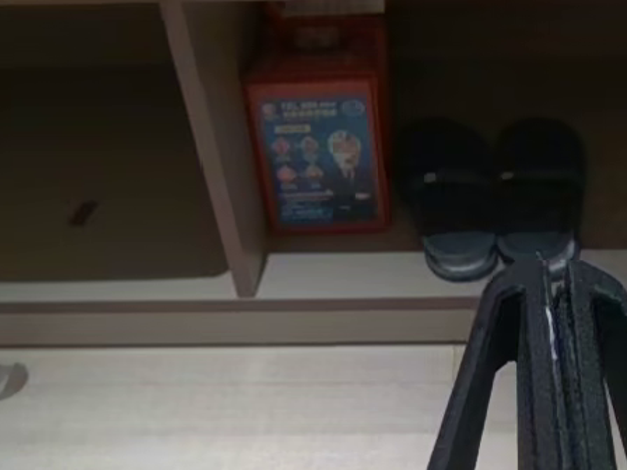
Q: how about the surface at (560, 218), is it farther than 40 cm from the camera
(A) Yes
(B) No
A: (A) Yes
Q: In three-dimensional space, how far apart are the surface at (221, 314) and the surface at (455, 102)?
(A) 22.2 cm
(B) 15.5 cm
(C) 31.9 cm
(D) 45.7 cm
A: (D) 45.7 cm
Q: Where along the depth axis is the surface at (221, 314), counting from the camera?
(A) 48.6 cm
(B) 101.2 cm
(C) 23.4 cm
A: (B) 101.2 cm
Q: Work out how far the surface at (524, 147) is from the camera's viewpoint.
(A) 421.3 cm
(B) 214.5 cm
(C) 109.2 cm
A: (C) 109.2 cm
